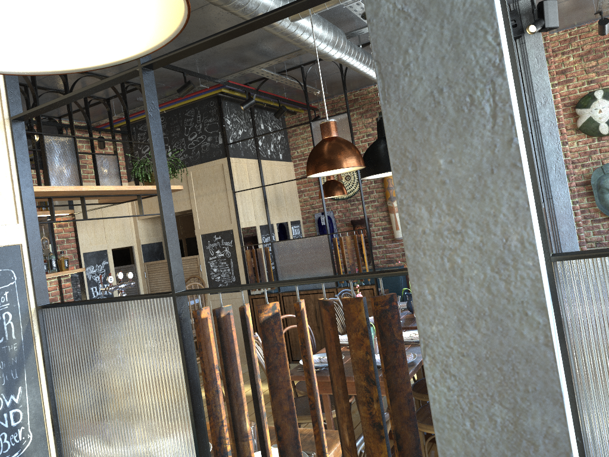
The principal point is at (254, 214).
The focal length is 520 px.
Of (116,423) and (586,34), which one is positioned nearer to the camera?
(116,423)

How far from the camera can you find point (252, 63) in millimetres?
5522

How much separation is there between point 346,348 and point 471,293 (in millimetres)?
2553

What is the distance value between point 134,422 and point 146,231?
5.83 metres

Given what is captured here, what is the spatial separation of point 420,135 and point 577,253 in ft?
1.22

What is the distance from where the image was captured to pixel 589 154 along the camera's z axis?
5963 mm

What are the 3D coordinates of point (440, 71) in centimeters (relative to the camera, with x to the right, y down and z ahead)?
(34, -26, 97)

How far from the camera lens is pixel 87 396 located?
1.72 m

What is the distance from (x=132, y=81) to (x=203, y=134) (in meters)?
1.31

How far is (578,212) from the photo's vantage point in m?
5.74

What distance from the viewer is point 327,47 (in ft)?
13.6

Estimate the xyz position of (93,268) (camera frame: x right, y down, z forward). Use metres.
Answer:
(-2.01, 0.66, 6.54)

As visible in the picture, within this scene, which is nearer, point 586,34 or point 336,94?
point 586,34

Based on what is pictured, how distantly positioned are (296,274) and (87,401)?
4406 millimetres

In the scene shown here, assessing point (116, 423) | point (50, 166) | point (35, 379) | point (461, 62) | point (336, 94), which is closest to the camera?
point (461, 62)

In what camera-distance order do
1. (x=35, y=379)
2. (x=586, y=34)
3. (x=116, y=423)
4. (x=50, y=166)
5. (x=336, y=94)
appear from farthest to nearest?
1. (x=336, y=94)
2. (x=586, y=34)
3. (x=50, y=166)
4. (x=35, y=379)
5. (x=116, y=423)

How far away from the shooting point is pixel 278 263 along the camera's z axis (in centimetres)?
612

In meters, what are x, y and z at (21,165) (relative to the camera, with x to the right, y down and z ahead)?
(-0.82, -0.17, 1.84)

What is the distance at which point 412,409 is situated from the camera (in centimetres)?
119

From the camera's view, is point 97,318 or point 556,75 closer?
point 97,318

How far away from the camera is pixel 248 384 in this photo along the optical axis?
5.50 meters

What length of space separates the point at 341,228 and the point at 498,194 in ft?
21.9

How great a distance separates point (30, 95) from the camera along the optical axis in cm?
541
